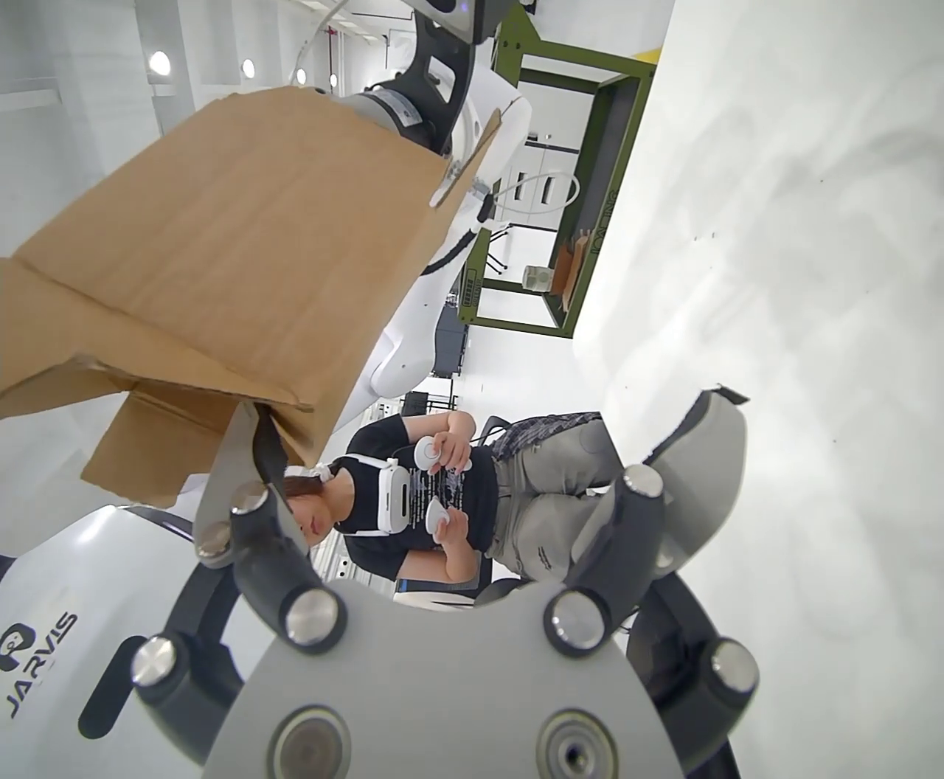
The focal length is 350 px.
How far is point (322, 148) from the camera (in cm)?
11.2
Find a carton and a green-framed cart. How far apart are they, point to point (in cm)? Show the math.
Carton: at (251, 258), depth: about 9.1 cm
Green-framed cart: at (617, 106), depth: about 86.7 cm
Difference in the image plane: about 81.9 cm
Depth difference = 86.7 - 9.1 = 77.6 cm
Total distance = sqrt(difference in the image plane^2 + depth difference^2) = sqrt(81.9^2 + 77.6^2) = 112.8 cm
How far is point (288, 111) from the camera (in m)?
0.113
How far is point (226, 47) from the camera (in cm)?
389.8
